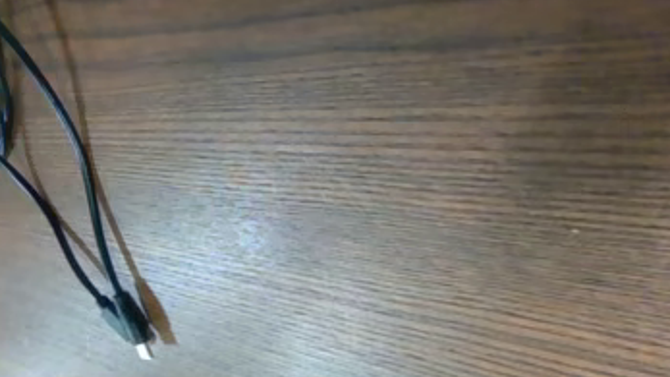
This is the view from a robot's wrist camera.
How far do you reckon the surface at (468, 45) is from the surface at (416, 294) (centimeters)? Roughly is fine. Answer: The surface at (468, 45) and the surface at (416, 294) are 6cm apart.
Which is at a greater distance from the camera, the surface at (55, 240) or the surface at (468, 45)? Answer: From the camera's viewpoint, the farther of the surface at (55, 240) and the surface at (468, 45) is the surface at (55, 240).
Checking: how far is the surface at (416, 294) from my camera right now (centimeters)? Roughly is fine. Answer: The camera sees the surface at (416, 294) at a depth of 16cm.
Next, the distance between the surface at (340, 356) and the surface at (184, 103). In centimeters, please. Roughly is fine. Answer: A string stretched from the surface at (340, 356) to the surface at (184, 103) would measure 9cm.
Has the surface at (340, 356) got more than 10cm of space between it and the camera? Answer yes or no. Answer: yes
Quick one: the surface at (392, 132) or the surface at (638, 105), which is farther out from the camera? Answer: Of the surface at (638, 105) and the surface at (392, 132), the more remote from the camera is the surface at (392, 132).
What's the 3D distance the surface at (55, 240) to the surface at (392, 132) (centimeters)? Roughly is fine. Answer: The distance separating the surface at (55, 240) and the surface at (392, 132) is roughly 19cm.
